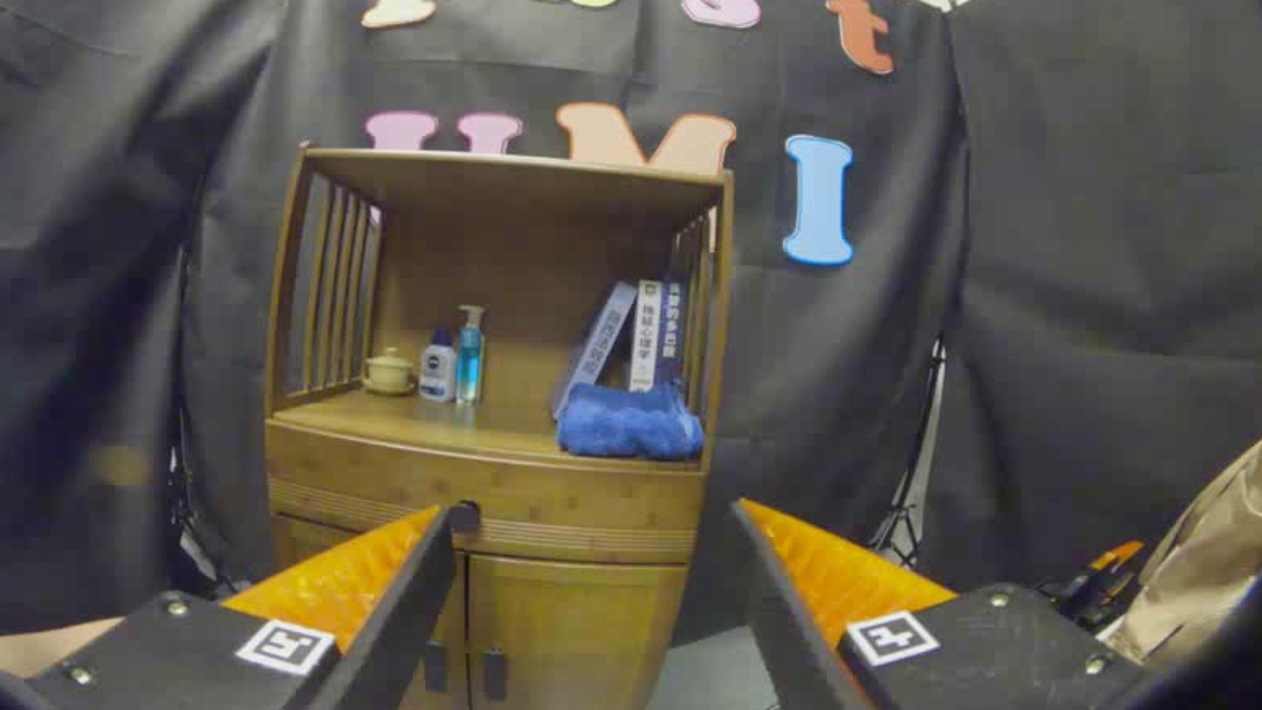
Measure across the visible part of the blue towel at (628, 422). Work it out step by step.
Real size ≈ 16.4 cm
Endpoints: (559, 422), (698, 422)
Size in pixels = 698 - 559 = 139 px
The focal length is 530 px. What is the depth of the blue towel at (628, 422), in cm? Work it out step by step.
Depth = focal length × real size / size in pixels = 530 × 16.4 / 139 = 62.5 cm
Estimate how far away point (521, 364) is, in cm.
96.3
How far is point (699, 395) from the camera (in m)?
0.704
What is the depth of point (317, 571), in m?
0.097
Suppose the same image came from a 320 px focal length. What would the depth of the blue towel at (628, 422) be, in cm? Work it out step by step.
Depth = focal length × real size / size in pixels = 320 × 16.4 / 139 = 37.8 cm
